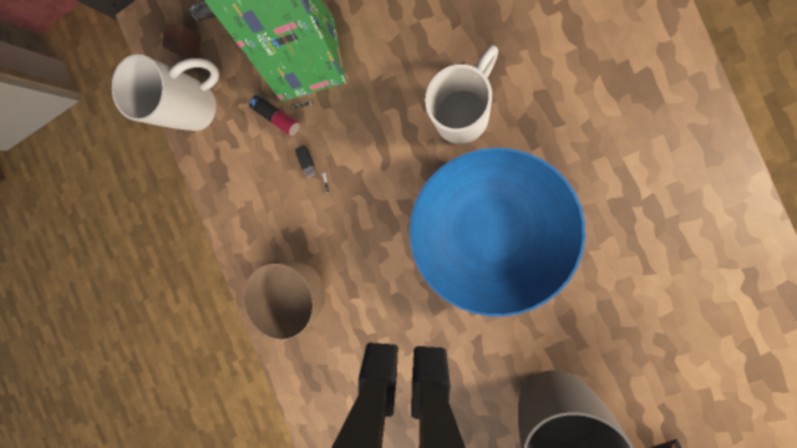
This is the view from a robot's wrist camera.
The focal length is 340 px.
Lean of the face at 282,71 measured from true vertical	32 deg
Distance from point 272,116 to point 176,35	17 cm
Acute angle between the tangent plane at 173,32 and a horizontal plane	0 deg
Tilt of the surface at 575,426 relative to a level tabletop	0 deg
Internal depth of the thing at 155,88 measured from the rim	8 cm
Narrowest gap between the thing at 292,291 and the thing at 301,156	12 cm
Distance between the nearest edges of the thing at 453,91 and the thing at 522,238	2 cm
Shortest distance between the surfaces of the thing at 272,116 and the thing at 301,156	2 cm
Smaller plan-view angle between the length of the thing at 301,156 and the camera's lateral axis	68 deg
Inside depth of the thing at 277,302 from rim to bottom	4 cm
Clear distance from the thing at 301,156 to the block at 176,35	20 cm
